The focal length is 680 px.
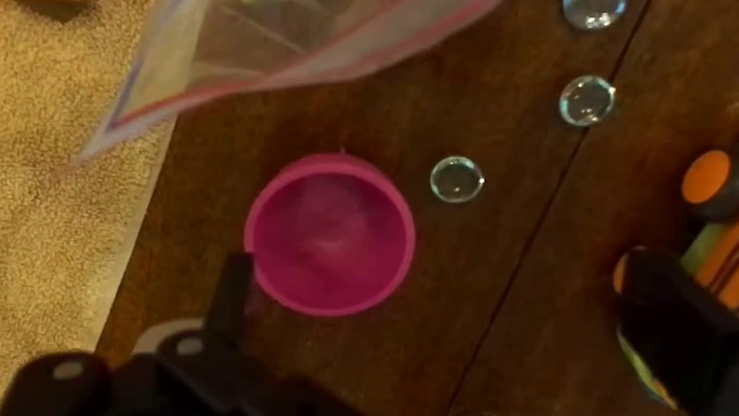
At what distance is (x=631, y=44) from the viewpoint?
0.248 metres

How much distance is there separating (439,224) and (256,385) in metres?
0.183

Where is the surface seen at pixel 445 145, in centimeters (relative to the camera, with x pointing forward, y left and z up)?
(26.1, -2.8, 2.4)

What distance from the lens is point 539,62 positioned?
250 millimetres

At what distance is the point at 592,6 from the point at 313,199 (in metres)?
0.119

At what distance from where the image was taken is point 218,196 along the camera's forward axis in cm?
26.5

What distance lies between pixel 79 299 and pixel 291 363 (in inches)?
3.70

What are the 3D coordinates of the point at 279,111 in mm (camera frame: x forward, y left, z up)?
(252, 34, 36)

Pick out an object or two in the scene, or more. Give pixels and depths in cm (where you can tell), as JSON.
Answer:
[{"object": "purple bowl", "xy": [330, 235], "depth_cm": 26.4}, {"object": "glass bead", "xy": [456, 180]}]

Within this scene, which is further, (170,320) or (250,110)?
(170,320)

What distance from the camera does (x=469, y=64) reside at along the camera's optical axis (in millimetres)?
248

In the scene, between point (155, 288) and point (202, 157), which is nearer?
point (202, 157)

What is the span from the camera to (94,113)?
24.2cm

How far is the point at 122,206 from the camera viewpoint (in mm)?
259

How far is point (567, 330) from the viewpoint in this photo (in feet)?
0.982

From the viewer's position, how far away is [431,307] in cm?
29.2

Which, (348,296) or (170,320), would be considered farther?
(170,320)

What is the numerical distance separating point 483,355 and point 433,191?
84 mm
